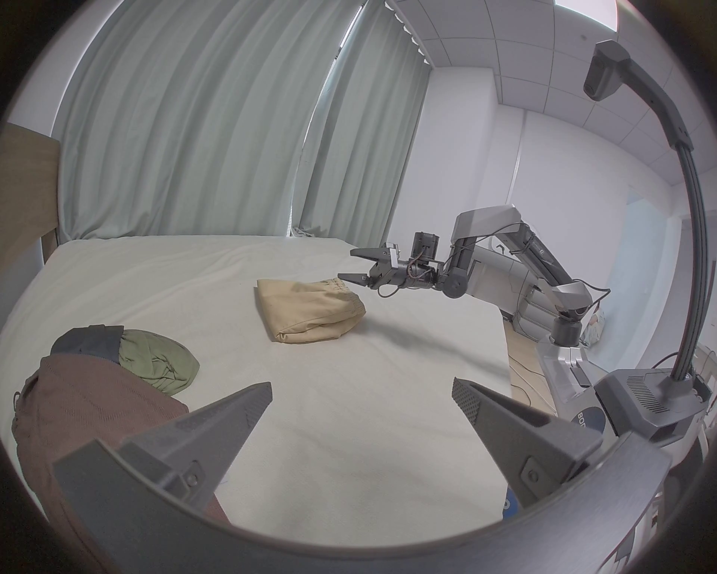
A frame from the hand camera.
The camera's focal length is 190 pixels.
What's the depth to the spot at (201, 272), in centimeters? roughly 49.9 cm
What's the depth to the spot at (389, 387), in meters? roughly 0.328 m
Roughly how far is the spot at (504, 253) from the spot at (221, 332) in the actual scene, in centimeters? roughly 278.3 cm
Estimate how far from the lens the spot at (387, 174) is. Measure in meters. roughly 1.920 m
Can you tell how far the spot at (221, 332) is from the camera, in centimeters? roughly 32.3 cm
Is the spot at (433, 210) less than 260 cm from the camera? yes
